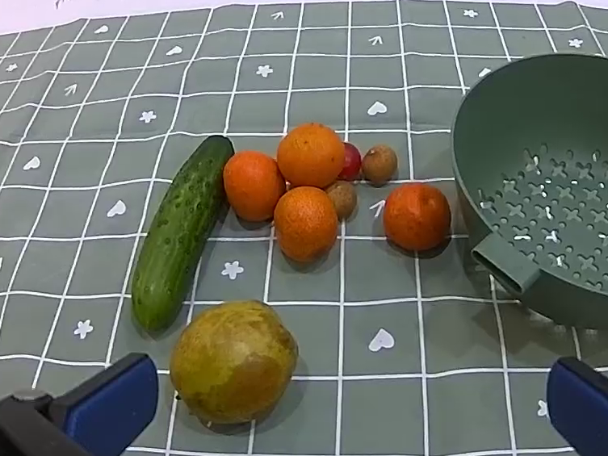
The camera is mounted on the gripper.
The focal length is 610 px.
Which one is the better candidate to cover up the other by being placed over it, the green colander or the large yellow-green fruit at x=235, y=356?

The green colander.

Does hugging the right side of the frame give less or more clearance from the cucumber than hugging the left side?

More.

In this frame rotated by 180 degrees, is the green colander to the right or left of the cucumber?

Left.

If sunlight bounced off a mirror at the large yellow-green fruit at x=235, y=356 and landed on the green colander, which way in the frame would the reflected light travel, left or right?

Right.

